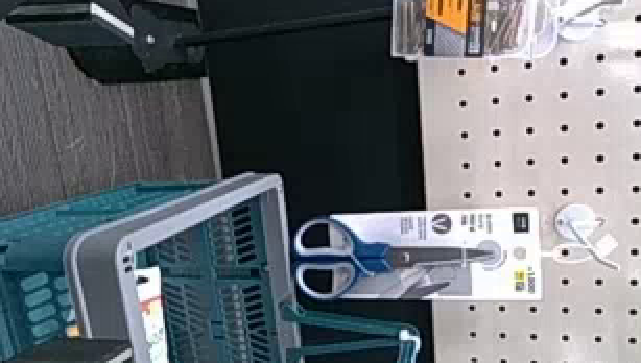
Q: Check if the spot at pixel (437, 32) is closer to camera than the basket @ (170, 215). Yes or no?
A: No.
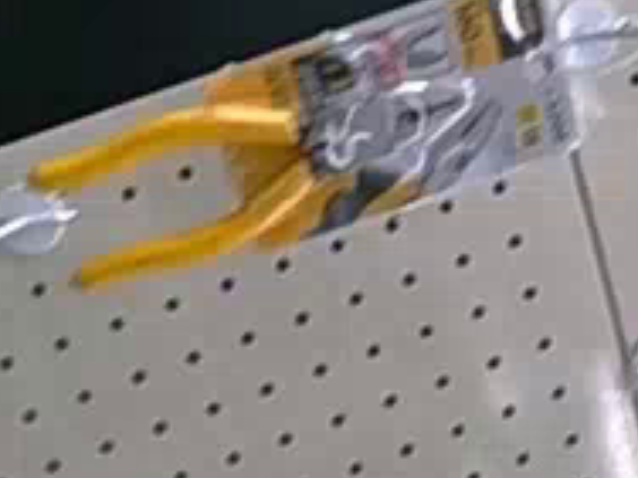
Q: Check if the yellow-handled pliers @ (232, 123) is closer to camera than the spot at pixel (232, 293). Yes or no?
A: Yes.
